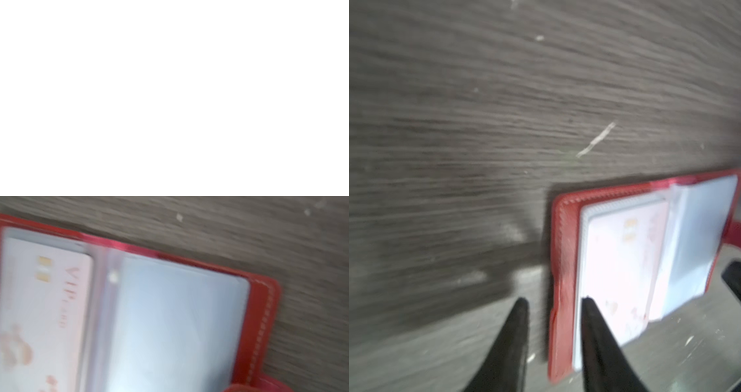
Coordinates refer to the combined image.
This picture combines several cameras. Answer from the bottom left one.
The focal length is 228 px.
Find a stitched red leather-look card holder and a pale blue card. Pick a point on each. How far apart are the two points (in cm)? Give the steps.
Stitched red leather-look card holder: at (263, 318), depth ≈ 9.9 cm
Pale blue card: at (174, 338), depth ≈ 10.4 cm
Offset across the image ≈ 4.0 cm
Depth offset = 10.4 - 9.9 = 0.5 cm
Straight-line distance = √(offset across the image² + depth offset²) = √(4.0² + 0.5²) = 4.0 cm
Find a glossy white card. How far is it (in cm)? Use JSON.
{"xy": [40, 332], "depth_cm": 12.1}
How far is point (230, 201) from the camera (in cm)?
10.0
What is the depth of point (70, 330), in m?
0.116
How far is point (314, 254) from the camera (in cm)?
9.5
